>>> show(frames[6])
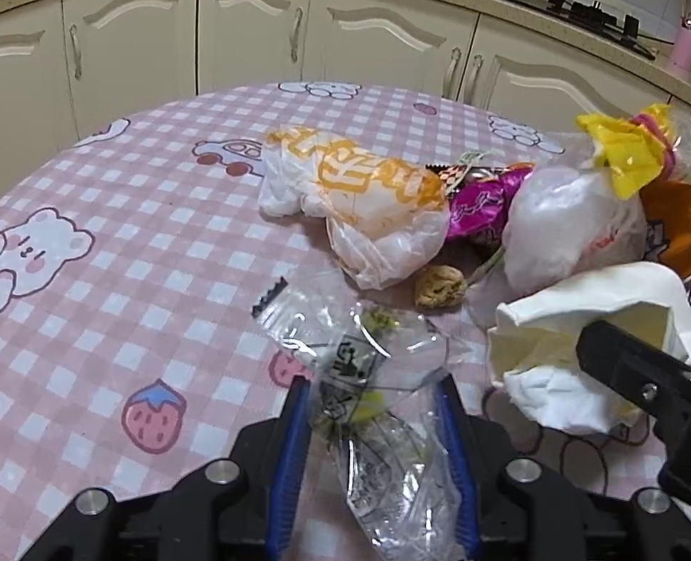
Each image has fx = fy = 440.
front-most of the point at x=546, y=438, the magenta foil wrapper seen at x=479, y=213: the point at x=546, y=438
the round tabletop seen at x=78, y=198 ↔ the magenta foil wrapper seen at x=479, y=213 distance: 244 mm
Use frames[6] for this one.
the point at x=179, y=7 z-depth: 996 mm
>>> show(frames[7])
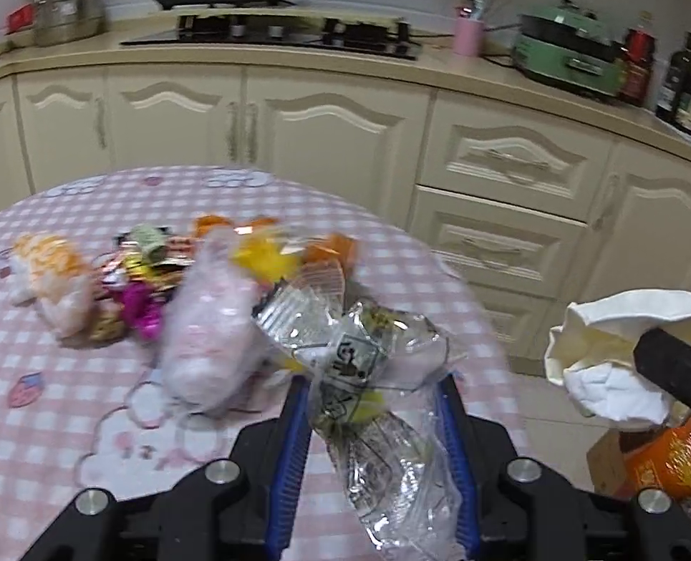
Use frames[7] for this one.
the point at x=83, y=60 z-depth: 888 mm
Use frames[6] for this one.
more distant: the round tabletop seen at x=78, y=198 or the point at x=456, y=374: the round tabletop seen at x=78, y=198
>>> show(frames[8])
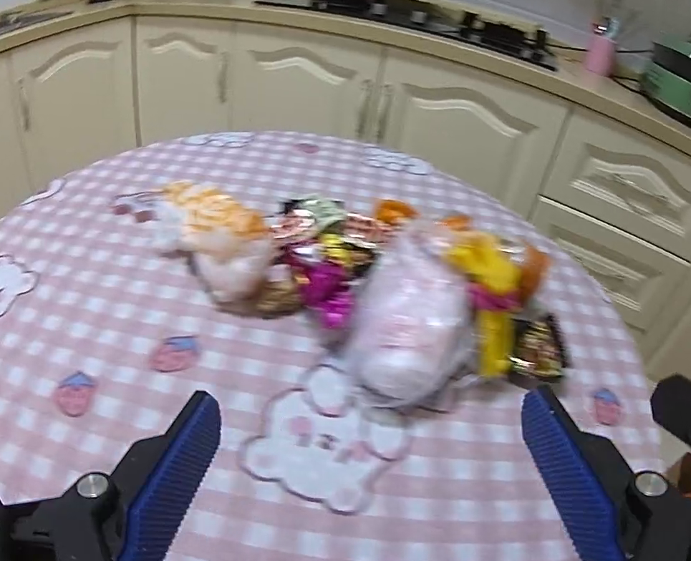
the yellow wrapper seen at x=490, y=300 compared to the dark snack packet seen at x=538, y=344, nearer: the yellow wrapper
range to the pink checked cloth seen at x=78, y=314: 257 mm
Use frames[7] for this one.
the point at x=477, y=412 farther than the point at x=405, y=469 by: 144 mm
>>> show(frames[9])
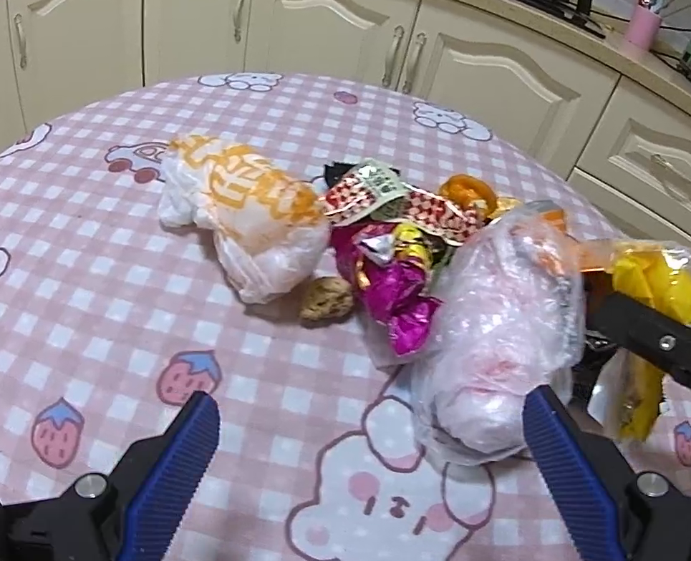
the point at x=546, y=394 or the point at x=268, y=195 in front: the point at x=546, y=394
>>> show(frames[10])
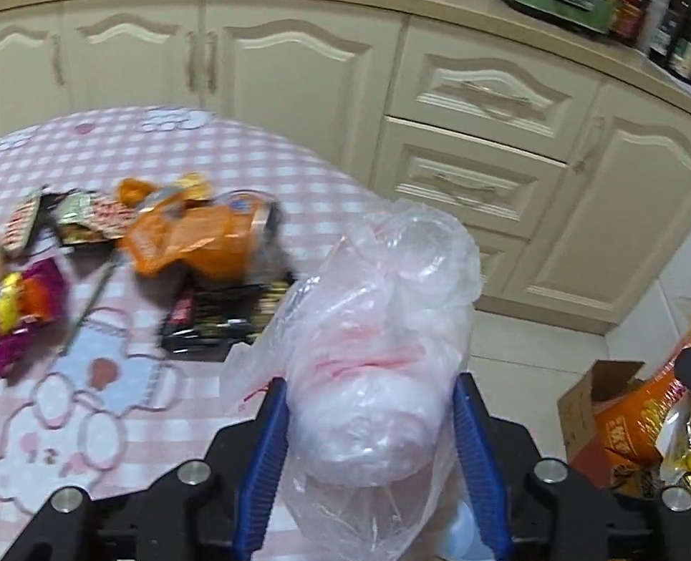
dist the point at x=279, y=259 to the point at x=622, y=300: 1158 mm
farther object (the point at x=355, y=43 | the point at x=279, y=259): the point at x=355, y=43
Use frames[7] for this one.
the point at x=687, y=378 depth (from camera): 108 mm
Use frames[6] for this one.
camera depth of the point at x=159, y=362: 172 mm
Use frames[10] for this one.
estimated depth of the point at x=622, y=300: 1080 mm
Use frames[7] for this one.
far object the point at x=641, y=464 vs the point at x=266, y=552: the point at x=641, y=464
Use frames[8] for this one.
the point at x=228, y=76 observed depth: 1039 mm
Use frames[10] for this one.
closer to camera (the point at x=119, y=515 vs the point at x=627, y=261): the point at x=119, y=515
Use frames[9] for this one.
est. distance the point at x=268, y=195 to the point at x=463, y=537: 168 mm
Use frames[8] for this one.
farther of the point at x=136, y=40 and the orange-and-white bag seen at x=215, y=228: the point at x=136, y=40
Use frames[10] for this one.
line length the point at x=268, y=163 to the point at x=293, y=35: 541 mm
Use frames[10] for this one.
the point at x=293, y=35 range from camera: 755 mm
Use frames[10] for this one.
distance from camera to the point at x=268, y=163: 365 mm
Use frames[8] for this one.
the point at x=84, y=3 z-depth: 1101 mm
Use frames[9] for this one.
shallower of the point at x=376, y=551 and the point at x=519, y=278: the point at x=376, y=551
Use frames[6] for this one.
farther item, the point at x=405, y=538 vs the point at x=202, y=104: the point at x=202, y=104
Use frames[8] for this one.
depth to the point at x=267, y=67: 979 mm
